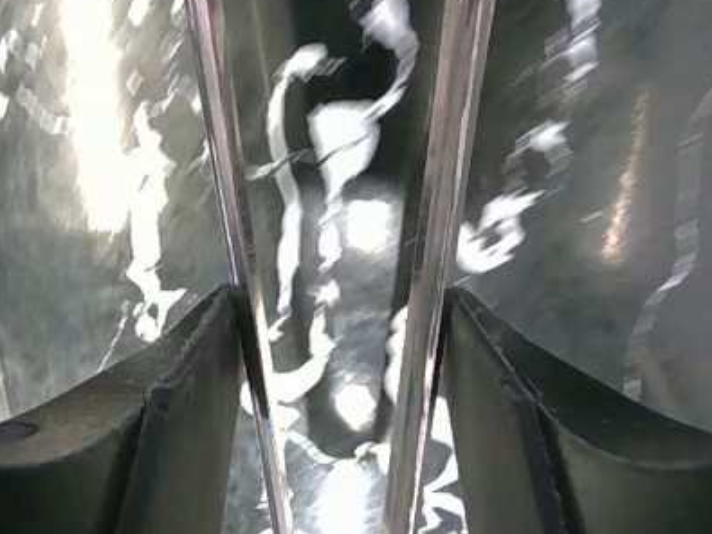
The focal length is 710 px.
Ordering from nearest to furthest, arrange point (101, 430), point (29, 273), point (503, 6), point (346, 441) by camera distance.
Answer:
point (101, 430) < point (503, 6) < point (29, 273) < point (346, 441)

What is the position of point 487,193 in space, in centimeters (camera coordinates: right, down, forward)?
(3.1, -1.7, 16.5)

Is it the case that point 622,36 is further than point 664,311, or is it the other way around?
point 664,311

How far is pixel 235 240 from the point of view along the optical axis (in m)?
0.172

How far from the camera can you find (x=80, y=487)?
0.063 m

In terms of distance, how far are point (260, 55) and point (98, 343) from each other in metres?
0.091

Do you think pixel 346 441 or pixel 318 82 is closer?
pixel 318 82

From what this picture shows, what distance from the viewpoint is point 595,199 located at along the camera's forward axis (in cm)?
16.6

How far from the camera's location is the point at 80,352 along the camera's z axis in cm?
19.1

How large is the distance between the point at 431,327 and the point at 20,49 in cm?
11.7

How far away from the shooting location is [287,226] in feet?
0.558

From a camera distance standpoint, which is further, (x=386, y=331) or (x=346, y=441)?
(x=346, y=441)

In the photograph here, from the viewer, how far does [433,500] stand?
0.716 ft

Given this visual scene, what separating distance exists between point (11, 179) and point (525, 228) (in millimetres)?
123

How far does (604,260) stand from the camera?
0.174 meters

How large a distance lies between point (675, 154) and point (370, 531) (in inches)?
5.64

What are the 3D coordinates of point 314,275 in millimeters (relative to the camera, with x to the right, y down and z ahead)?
(-10, 2, 177)

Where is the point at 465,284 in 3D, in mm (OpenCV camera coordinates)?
(27, 4, 178)

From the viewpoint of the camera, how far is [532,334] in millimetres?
186

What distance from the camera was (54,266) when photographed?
0.580ft

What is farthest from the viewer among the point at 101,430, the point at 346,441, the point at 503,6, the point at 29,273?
the point at 346,441

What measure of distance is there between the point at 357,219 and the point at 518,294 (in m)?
0.046

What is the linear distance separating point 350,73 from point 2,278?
0.340 ft
